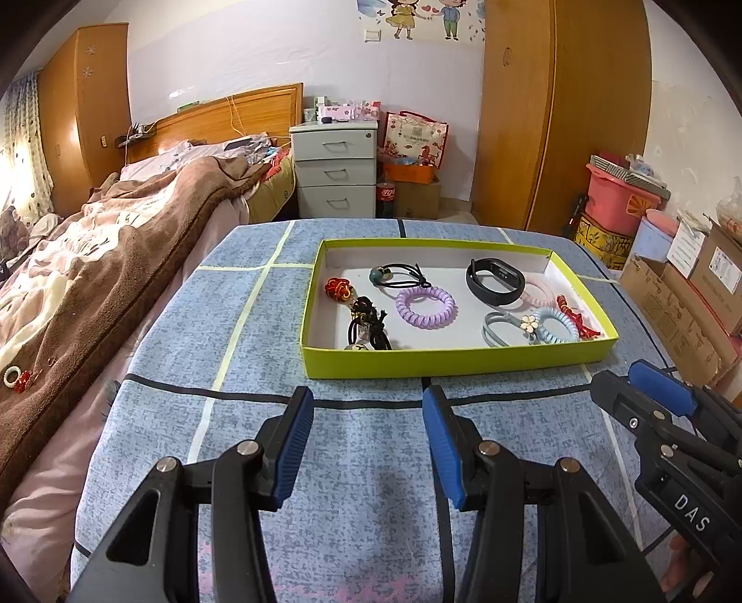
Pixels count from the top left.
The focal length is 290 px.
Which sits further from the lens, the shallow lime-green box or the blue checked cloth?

The shallow lime-green box

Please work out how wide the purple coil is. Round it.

5 cm

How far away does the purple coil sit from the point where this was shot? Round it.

26 cm

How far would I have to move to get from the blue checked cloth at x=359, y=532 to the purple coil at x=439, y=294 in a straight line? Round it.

21 cm

